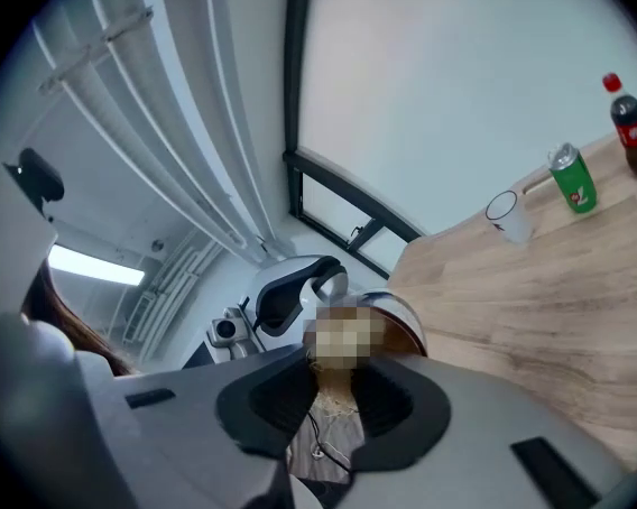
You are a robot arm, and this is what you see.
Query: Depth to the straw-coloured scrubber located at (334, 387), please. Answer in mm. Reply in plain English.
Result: The straw-coloured scrubber located at (334, 387) has a depth from the camera of 93 millimetres.
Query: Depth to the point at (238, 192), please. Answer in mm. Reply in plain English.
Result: The point at (238, 192) has a depth from the camera of 1297 millimetres.
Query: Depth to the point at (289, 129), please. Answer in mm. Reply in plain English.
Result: The point at (289, 129) has a depth from the camera of 980 millimetres.
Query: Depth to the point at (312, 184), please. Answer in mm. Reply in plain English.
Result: The point at (312, 184) has a depth from the camera of 1397 millimetres.
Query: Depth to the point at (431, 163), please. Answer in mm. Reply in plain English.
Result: The point at (431, 163) has a depth from the camera of 672 millimetres.
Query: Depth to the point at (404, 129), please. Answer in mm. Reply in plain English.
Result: The point at (404, 129) has a depth from the camera of 623 millimetres.
